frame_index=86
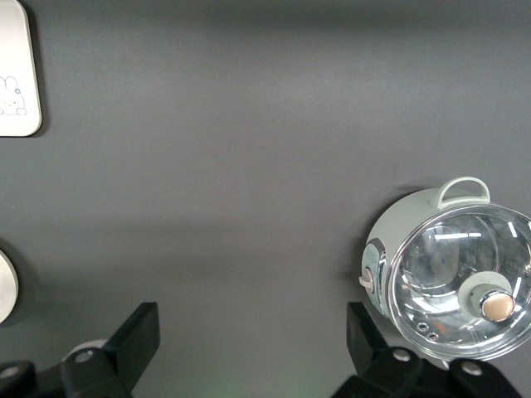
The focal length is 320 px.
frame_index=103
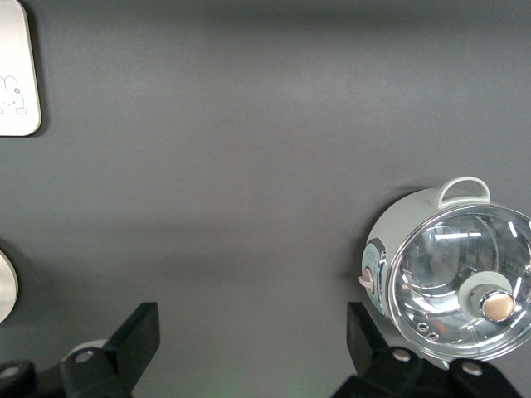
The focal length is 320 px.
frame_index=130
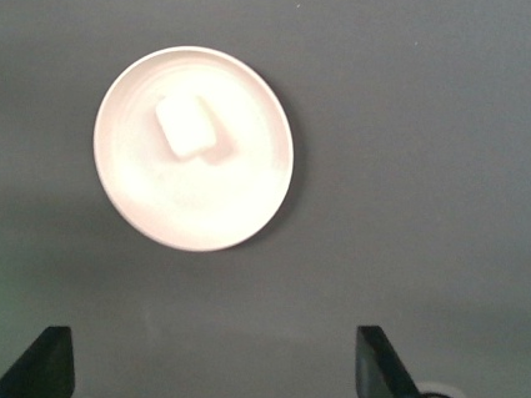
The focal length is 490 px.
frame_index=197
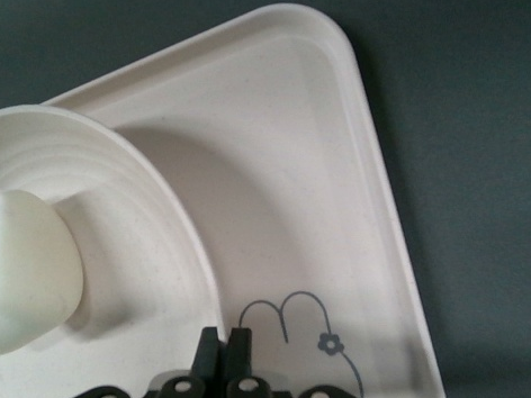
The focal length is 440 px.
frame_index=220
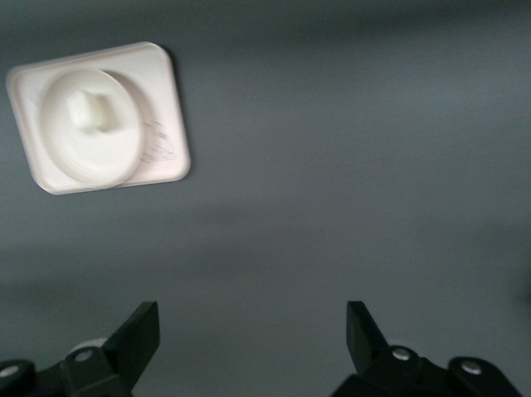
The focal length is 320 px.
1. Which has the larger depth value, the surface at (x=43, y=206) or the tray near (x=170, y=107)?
the surface at (x=43, y=206)
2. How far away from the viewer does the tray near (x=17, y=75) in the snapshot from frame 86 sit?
about 0.532 meters
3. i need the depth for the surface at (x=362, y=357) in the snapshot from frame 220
about 0.121 meters
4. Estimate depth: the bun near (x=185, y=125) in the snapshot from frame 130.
about 0.425 meters
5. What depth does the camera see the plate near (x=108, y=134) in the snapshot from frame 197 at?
about 0.152 meters
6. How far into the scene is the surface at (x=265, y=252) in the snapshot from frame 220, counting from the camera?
about 0.557 meters
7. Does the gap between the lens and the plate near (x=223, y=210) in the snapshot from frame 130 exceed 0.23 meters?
yes
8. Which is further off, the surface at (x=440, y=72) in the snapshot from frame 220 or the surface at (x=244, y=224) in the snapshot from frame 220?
the surface at (x=244, y=224) in the snapshot from frame 220
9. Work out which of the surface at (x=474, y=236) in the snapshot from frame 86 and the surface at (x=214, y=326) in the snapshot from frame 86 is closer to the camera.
the surface at (x=474, y=236) in the snapshot from frame 86
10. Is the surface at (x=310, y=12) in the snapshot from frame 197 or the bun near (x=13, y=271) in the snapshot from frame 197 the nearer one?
the bun near (x=13, y=271) in the snapshot from frame 197
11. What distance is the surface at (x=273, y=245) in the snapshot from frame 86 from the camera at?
about 0.586 meters
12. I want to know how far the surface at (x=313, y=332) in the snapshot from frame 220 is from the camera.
about 0.579 meters
